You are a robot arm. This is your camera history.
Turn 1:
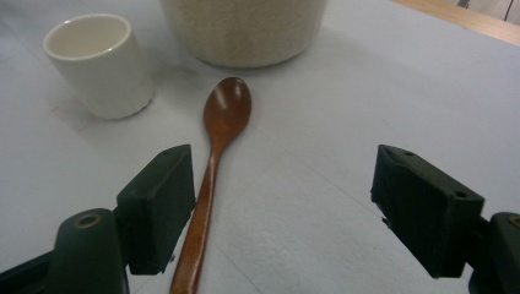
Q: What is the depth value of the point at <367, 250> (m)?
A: 0.177 metres from the camera.
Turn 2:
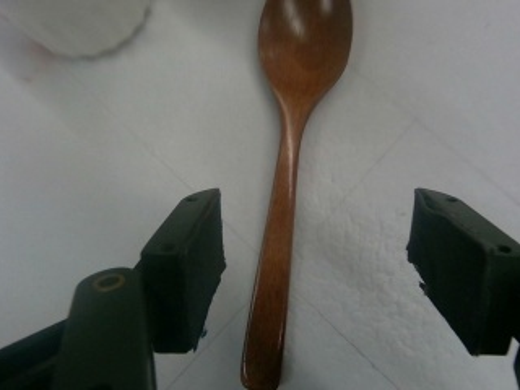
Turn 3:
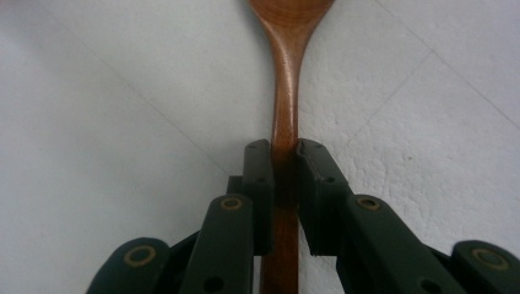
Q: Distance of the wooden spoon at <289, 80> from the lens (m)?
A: I'd estimate 0.089 metres.
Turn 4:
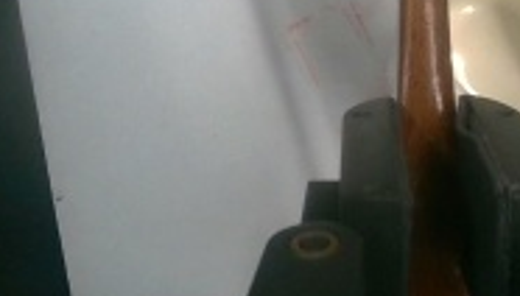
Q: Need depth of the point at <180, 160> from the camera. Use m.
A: Approximately 0.201 metres.
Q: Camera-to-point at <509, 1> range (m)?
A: The camera is 0.177 metres from the point at <509, 1>.
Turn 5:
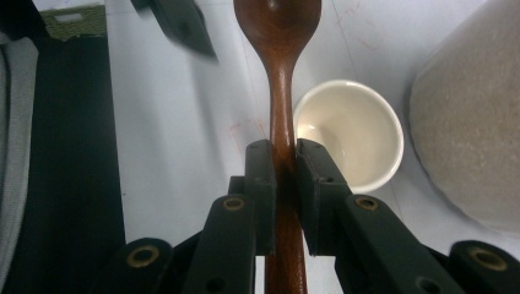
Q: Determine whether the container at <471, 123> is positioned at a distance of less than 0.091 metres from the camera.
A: nope
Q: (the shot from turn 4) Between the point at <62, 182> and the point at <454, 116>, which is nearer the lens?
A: The point at <454, 116> is closest.
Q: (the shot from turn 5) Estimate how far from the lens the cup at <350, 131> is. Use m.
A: 0.184 metres.
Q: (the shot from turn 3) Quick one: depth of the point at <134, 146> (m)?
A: I'd estimate 0.111 metres.
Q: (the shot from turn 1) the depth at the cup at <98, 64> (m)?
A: Approximately 0.191 metres.
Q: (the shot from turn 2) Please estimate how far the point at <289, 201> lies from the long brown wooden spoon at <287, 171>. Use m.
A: Straight line: 0.013 metres.
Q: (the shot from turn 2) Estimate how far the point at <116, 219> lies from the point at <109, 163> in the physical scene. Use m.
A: Close to 0.026 metres.
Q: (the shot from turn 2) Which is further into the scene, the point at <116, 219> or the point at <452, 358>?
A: The point at <116, 219> is farther.
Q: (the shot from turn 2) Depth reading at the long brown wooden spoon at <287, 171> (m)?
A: About 0.148 metres.
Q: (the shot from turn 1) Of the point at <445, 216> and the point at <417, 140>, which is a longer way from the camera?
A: The point at <417, 140>, it's more distant.
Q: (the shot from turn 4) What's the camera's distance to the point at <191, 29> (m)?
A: Depth: 0.207 metres.
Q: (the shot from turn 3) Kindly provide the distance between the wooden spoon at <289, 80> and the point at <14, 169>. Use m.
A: roughly 0.121 metres
